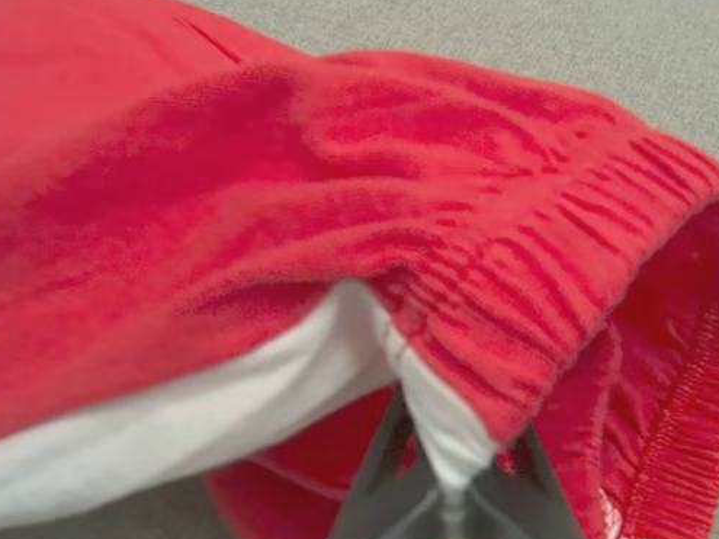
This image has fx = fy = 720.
camera proximity point (709, 77) vs point (227, 512): point (227, 512)
less depth (point (509, 520) vs point (632, 515)): point (509, 520)
camera depth of point (234, 533): 14.8 cm
farther of point (635, 55) and point (451, 423): point (635, 55)
